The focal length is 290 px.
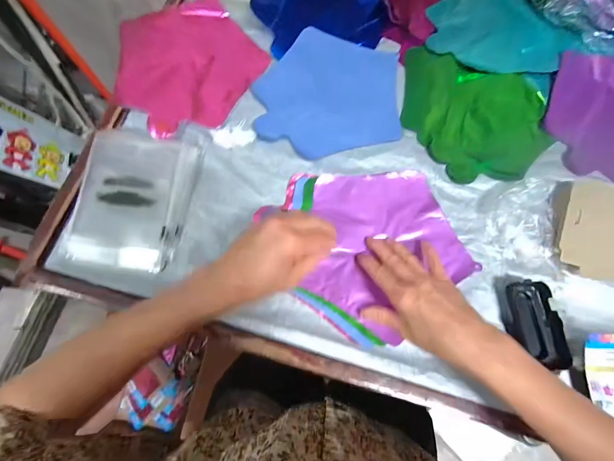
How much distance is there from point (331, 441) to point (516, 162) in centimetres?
46.4

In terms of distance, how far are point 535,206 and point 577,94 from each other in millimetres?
239

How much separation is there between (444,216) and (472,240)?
5.2 centimetres

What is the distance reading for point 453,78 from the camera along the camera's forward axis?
492 millimetres

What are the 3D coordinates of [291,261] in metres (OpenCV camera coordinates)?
(-0.016, 0.032, 0.304)

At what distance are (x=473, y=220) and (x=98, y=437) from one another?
50.9 centimetres

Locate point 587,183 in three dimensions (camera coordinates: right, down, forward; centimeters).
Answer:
(43.1, -7.2, 44.5)

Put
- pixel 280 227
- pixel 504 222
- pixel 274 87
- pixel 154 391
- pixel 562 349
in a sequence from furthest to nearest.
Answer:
pixel 154 391 → pixel 274 87 → pixel 504 222 → pixel 562 349 → pixel 280 227

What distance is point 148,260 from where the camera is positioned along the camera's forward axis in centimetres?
38.3

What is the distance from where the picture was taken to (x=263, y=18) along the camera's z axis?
0.480 meters

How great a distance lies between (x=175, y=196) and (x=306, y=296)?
0.231m

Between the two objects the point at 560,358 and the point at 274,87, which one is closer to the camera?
the point at 560,358

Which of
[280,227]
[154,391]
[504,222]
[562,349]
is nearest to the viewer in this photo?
[280,227]

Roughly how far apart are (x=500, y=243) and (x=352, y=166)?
9.43 inches

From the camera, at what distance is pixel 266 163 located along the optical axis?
1.437 ft

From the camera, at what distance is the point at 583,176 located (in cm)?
45.1

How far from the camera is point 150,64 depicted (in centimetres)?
45.2

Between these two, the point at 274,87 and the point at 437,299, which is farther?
the point at 274,87

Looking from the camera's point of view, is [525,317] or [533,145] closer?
[525,317]

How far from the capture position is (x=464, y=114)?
1.554 feet

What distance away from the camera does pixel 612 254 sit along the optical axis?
0.434 m

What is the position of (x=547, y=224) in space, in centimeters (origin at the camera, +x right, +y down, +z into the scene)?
(34.2, -0.9, 41.4)

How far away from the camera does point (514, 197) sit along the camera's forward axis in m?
0.418
